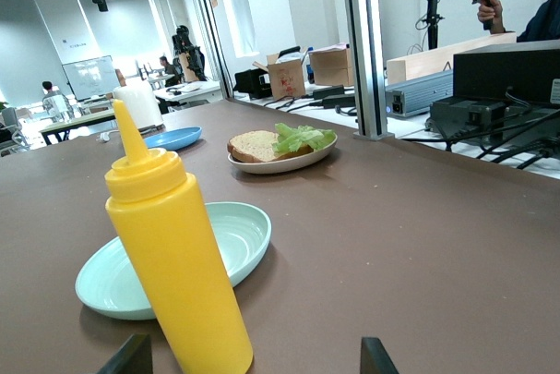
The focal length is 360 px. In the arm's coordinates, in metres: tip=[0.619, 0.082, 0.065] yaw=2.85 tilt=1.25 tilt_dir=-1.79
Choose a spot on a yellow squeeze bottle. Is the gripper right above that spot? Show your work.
Yellow squeeze bottle: pixel (156, 209)
Where the gripper would land: below the picture
Offset right in the picture ≈ -0.038 m
Offset up in the picture ≈ 0.032 m
Picture right, in the arm's axes = (cos(yaw), sin(yaw)) = (cos(2.85), sin(2.85)) = (-0.958, 0.287)
Picture up, in the arm's axes = (-sin(yaw), cos(yaw)) = (-0.287, -0.958)
Move = offset right × picture right + offset up × picture up = -0.038 × (-0.958, 0.287) + 0.032 × (-0.287, -0.958) = (0.027, -0.042) m
Target = tip + move = (0.619, 0.082) + (0.027, -0.042) = (0.646, 0.040) m
Length of the move = √(0.027² + (-0.042)²) = 0.050 m
Lined up (within 0.02 m)? 0.050 ≥ 0.02, so no
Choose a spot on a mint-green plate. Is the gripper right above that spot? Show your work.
Mint-green plate: pixel (109, 287)
Where the gripper would land: below the picture
Offset right in the picture ≈ -0.170 m
Offset up in the picture ≈ 0.161 m
Picture right, in the arm's axes = (cos(yaw), sin(yaw)) = (cos(2.85), sin(2.85)) = (-0.958, 0.287)
Picture up, in the arm's axes = (-sin(yaw), cos(yaw)) = (-0.287, -0.958)
Move = offset right × picture right + offset up × picture up = -0.170 × (-0.958, 0.287) + 0.161 × (-0.287, -0.958) = (0.117, -0.203) m
Target = tip + move = (0.619, 0.082) + (0.117, -0.203) = (0.736, -0.121) m
Length of the move = √(0.117² + (-0.203)²) = 0.234 m
Lined up (within 0.02 m)? 0.234 ≥ 0.02, so no
